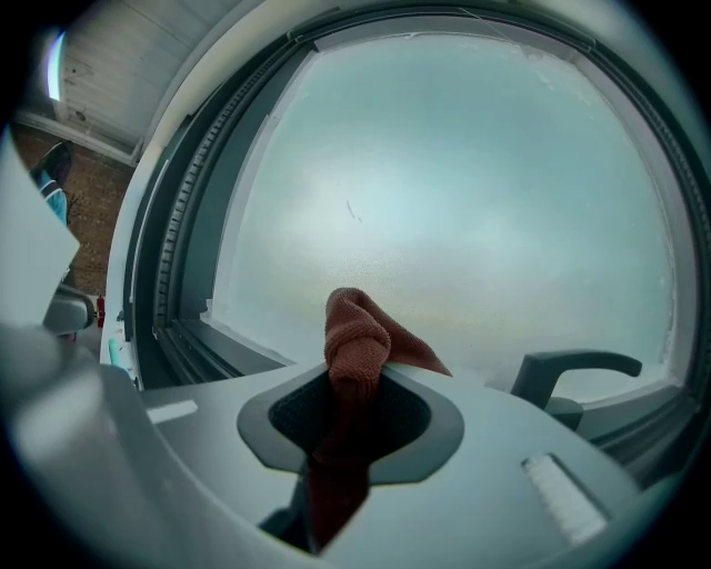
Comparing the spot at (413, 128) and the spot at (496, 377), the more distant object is the spot at (413, 128).
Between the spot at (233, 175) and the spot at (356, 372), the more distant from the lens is the spot at (233, 175).
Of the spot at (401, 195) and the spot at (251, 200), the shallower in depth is the spot at (401, 195).
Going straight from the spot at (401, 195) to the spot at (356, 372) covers 0.145 m.
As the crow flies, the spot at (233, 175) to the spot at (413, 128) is 0.281 m.
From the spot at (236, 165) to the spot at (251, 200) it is 0.093 m.
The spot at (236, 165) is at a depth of 0.216 m.
